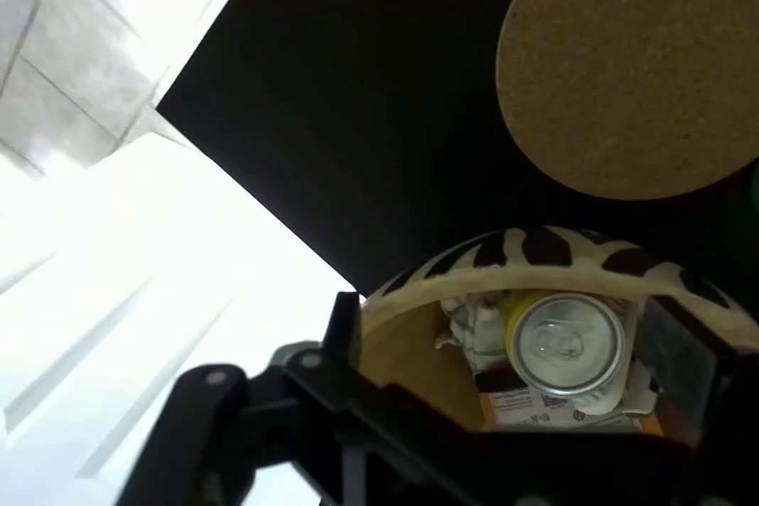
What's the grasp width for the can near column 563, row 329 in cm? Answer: 5.7 cm
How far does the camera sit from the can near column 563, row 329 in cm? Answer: 25.3 cm
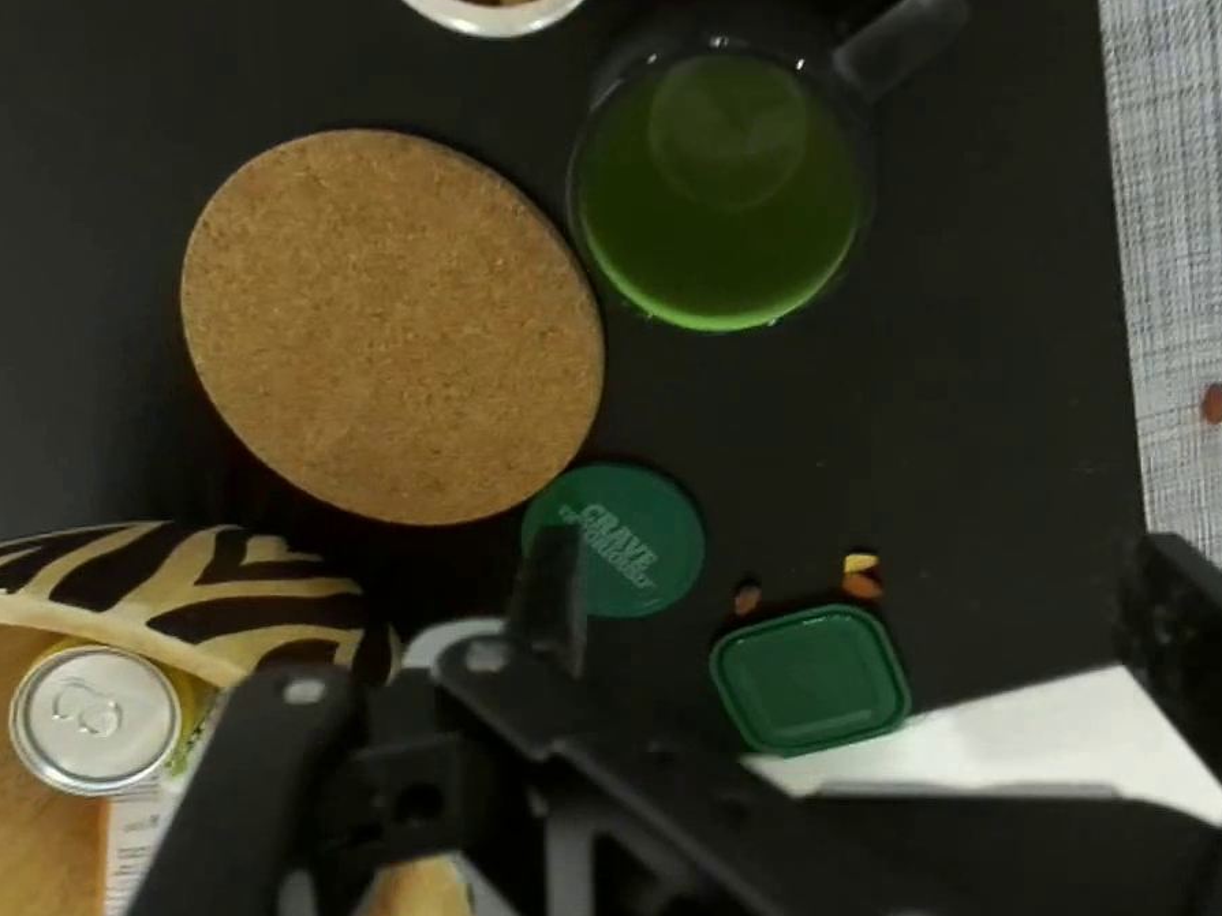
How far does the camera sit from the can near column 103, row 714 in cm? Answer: 34.6 cm
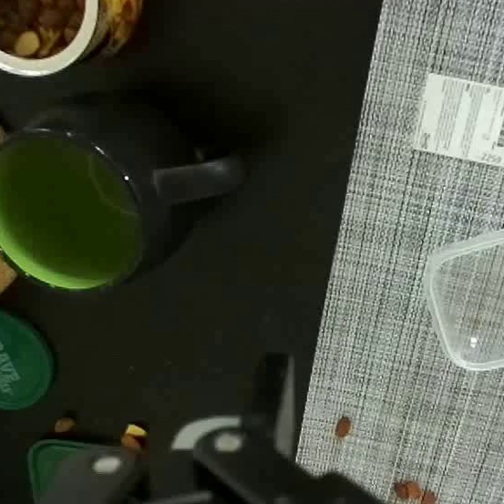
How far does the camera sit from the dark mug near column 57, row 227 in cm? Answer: 36.3 cm
